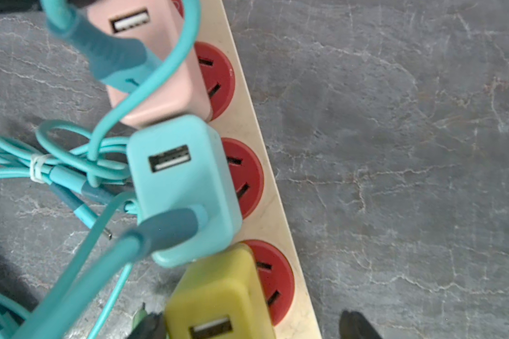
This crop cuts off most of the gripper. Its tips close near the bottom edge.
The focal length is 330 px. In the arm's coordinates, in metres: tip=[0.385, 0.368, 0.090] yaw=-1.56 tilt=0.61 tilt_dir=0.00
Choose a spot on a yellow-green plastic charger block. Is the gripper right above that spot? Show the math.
Yellow-green plastic charger block: at (221, 307)
Spot straight below the gripper: (255, 328)
Offset right in the picture ≈ -0.009 m
Offset up in the picture ≈ 0.008 m
Picture right, in the arm's axes = (cos(yaw), sin(yaw)) = (cos(-1.56), sin(-1.56)) = (0.011, -1.000)
Picture up, in the arm's axes = (-sin(yaw), cos(yaw)) = (1.000, 0.011)
Move = offset right × picture right + offset up × picture up = -0.009 × (0.011, -1.000) + 0.008 × (1.000, 0.011) = (0.008, 0.009) m
Goal = tip + move = (0.385, 0.368) + (0.008, 0.009) = (0.393, 0.377) m
Distance to move = √(0.008² + 0.009²) = 0.012 m
Lined up (within 0.02 m)? 0.012 < 0.02, so yes
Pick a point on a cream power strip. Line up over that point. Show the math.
Cream power strip: at (272, 215)
Spot straight below the gripper: (255, 328)
Offset right in the picture ≈ 0.008 m
Offset up in the picture ≈ 0.028 m
Picture right, in the arm's axes = (cos(yaw), sin(yaw)) = (cos(-1.56), sin(-1.56)) = (0.011, -1.000)
Picture up, in the arm's axes = (-sin(yaw), cos(yaw)) = (1.000, 0.011)
Move = offset right × picture right + offset up × picture up = 0.008 × (0.011, -1.000) + 0.028 × (1.000, 0.011) = (0.028, -0.008) m
Goal = tip + move = (0.385, 0.368) + (0.028, -0.008) = (0.413, 0.360) m
Distance to move = √(0.028² + (-0.008)²) = 0.029 m
Already lined up (within 0.02 m)? 0.029 ≥ 0.02, so no
